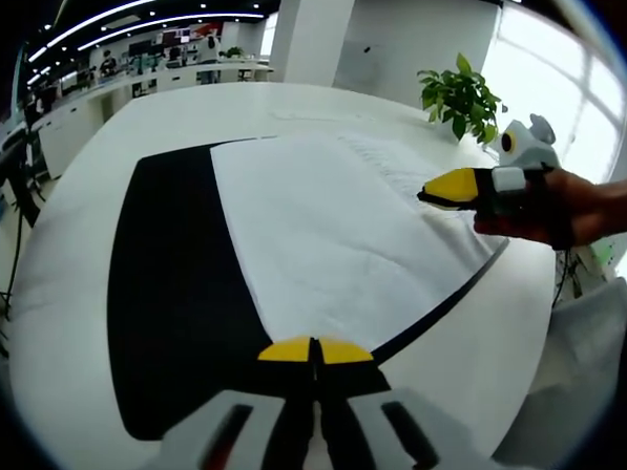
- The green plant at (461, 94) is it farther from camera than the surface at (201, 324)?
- Yes
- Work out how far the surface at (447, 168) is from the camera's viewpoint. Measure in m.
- 0.412 meters
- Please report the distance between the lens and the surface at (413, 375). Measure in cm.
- 11.5 centimeters
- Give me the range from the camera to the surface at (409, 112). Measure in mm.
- 946 millimeters
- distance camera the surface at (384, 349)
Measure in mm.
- 126 millimeters
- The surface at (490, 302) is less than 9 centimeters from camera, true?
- No
